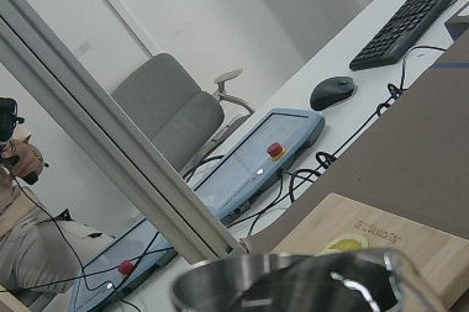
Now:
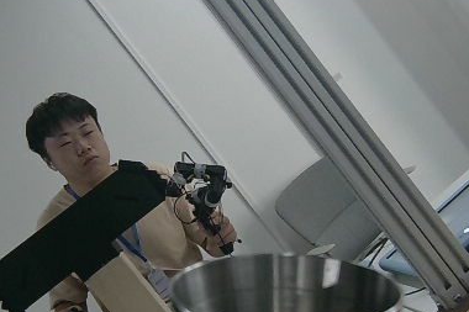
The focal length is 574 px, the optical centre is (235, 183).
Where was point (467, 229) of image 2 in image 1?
[260, 171]
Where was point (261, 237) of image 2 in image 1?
hidden
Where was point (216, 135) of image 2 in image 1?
hidden
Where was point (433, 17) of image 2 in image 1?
out of view
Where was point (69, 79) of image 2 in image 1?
out of view
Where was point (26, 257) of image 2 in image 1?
out of view
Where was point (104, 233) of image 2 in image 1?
out of view
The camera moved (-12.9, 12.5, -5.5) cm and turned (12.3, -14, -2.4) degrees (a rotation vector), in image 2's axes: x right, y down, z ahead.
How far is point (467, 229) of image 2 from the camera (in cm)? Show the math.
Match in image 1: (260, 171)
Lens distortion: small
Without the rotation = (260, 171) rotated by (-12.3, 14, 2.4) degrees = (405, 303)
Disparity in y = 303 − 229 = 74 px
Pixels from centre = 303 − 183 = 120 px
Depth = (focal length × move down − pixels from centre × move ahead) ÷ disparity = (574 × 12.5 − 120 × (-5.5)) ÷ 74 = (7175 − (-660)) ÷ 74 = 7835 ÷ 74 = 105.9 cm
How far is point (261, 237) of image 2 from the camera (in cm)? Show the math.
Match in image 1: hidden, so can't triangulate
Estimated depth ≈ 265.4 cm
